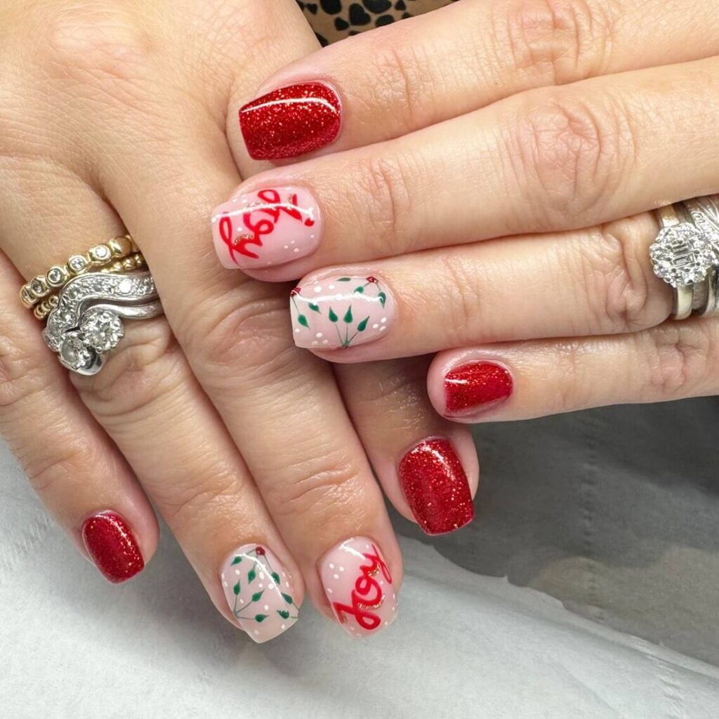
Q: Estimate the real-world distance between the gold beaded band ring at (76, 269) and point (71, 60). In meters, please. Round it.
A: 0.03
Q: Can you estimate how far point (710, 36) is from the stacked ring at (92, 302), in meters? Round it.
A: 0.10
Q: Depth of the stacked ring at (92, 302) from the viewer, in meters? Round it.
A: 0.19
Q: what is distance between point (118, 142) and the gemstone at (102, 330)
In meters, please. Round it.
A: 0.03
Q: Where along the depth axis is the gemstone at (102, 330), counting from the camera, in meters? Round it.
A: 0.19
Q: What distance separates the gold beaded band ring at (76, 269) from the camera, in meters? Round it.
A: 0.19
